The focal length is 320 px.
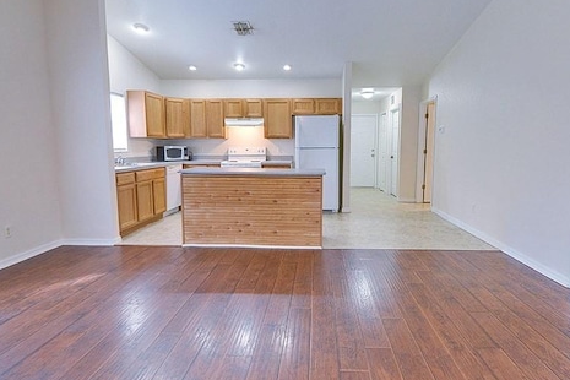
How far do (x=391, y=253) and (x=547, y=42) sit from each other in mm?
2559

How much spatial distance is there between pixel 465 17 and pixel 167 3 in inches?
155

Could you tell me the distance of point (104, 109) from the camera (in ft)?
12.4

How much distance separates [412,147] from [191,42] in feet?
15.2

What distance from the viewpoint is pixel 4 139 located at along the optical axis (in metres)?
3.29

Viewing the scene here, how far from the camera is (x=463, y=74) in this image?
447 centimetres

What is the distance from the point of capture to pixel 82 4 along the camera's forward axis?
3.63 m

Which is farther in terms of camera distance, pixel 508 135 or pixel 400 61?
pixel 400 61

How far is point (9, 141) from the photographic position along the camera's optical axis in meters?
3.35

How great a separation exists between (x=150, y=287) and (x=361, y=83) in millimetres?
5449

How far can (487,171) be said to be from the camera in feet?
12.6

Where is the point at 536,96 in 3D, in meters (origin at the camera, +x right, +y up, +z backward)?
(2.49, 0.93, -2.94)

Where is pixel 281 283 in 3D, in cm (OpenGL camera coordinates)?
(-2, -81, -281)

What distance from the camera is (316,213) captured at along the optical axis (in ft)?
11.9

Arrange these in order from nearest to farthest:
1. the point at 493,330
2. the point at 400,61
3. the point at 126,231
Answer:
the point at 493,330 → the point at 126,231 → the point at 400,61

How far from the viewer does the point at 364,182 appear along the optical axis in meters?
8.97

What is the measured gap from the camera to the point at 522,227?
10.5ft

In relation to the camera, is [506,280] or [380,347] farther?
[506,280]

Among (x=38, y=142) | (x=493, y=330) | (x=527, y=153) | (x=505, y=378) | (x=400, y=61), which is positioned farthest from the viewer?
(x=400, y=61)

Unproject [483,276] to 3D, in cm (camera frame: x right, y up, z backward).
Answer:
(185, -80, -286)

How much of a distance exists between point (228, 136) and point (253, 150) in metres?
0.57

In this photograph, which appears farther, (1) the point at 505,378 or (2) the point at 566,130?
(2) the point at 566,130

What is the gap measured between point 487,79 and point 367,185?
5.29 metres
